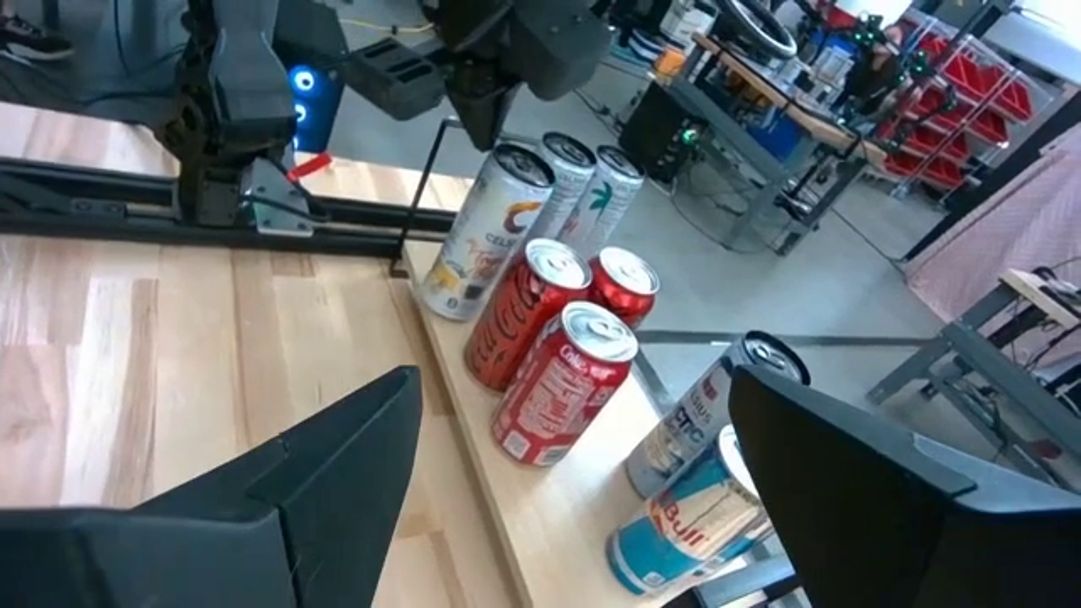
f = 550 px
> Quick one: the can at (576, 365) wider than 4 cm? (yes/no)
Yes.
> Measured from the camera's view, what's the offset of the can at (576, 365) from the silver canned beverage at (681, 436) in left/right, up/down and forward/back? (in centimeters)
8.1 cm left; 5.9 cm up; 5.3 cm back.
